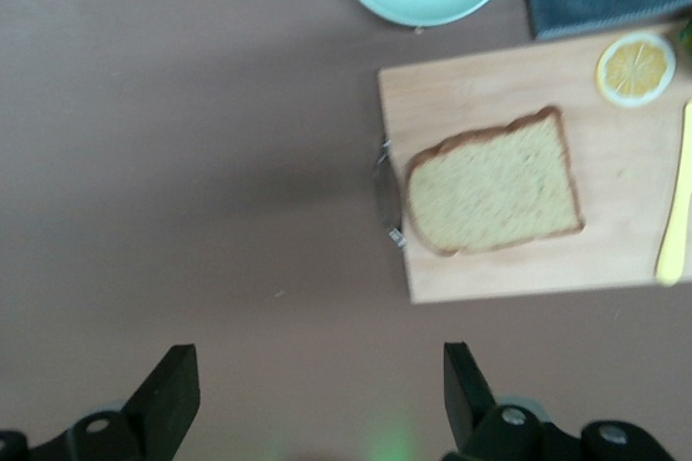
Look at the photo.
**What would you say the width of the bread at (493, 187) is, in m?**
0.141 m

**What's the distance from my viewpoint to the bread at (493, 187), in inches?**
16.4 in

